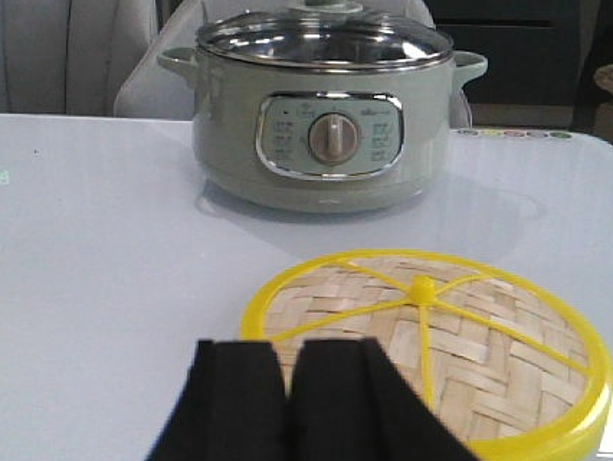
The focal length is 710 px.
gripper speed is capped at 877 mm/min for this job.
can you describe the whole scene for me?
there's a white tabletop with a pale green electric cooking pot toward the back, covered by a clear lid and with a dial on its front. closer to the camera is a round woven disc with a yellow rim, yellow spokes and a small yellow knob. the dark fingers of a gripper poke in from the bottom.
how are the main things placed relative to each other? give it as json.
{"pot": "on the table, behind the woven piece", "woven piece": "on the table, in front of the pot", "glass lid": "on the pot"}
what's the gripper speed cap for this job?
the gripper speed cap is 877 mm/min.
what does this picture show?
a pale green electric pot with a glass lid sits on a white table, with a round woven piece with yellow trim in front of it and a dark gripper at the bottom edge.
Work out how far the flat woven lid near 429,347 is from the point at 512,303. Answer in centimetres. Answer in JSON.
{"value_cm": 9.1}
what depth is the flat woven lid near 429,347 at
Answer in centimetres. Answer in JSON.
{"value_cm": 39.8}
